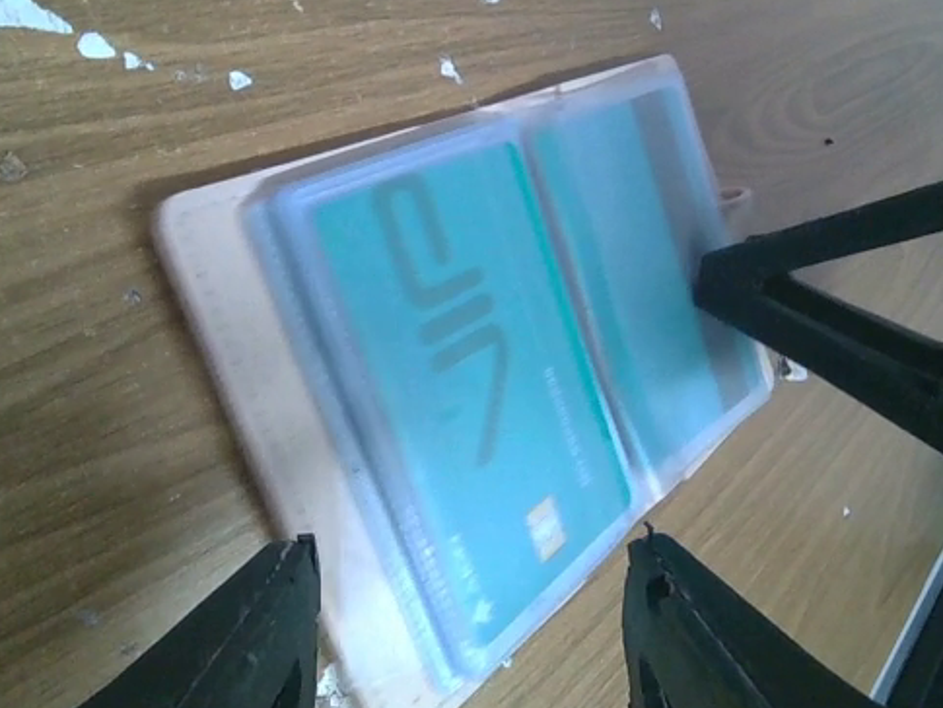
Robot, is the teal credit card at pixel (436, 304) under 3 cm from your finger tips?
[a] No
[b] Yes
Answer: [a]
